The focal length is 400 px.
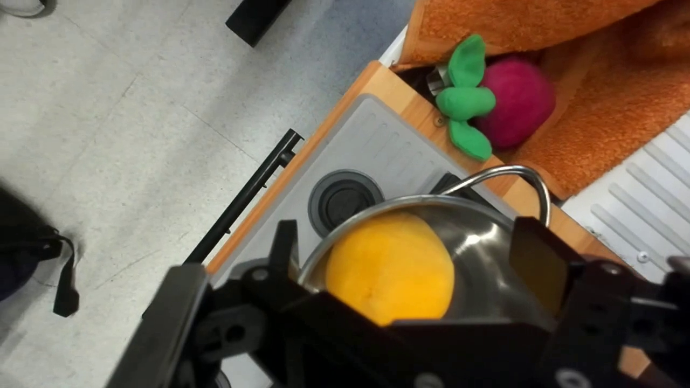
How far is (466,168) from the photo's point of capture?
26.0cm

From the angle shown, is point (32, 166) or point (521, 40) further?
point (32, 166)

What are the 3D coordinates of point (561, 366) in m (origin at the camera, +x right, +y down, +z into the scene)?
(0.040, 0.031, 0.072)

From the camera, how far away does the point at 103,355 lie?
830 millimetres

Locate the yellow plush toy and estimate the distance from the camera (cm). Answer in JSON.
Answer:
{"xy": [388, 265], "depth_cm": 18.2}

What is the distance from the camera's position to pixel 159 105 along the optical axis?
801 millimetres

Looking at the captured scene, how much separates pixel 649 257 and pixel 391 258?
7.85 inches

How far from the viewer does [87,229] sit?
0.814 metres

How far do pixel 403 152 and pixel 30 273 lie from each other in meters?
0.827

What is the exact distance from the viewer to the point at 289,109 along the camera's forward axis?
0.797m

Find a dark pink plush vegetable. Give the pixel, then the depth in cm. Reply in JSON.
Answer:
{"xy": [517, 102], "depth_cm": 26.8}

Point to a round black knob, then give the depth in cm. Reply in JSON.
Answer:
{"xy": [347, 200], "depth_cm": 24.9}

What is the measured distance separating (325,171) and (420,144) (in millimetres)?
63

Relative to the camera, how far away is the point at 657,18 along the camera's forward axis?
0.800ft

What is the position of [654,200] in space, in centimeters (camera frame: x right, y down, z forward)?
(20.6, 0.4, 26.2)

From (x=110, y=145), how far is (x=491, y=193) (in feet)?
2.614

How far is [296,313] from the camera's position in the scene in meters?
0.090

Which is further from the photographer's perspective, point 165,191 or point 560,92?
point 165,191

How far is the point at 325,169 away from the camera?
0.254 m
